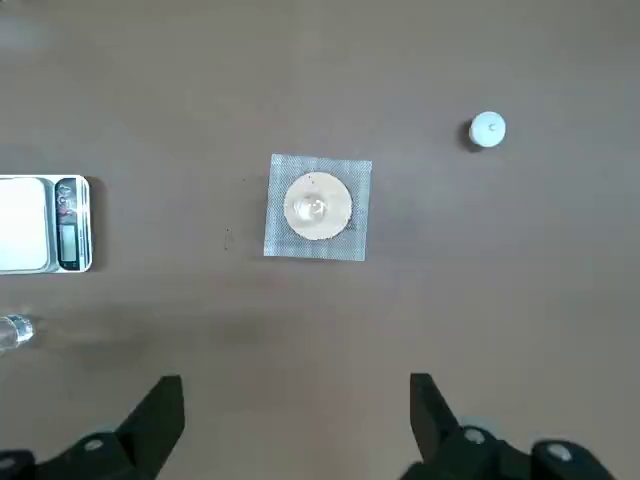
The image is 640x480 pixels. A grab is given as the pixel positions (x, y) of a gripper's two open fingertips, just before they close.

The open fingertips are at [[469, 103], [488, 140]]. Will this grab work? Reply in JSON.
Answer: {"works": false, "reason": "finger_hits_object"}

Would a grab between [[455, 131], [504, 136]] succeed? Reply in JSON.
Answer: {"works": true}

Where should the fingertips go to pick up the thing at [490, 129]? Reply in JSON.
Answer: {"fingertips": [[470, 112], [490, 153]]}

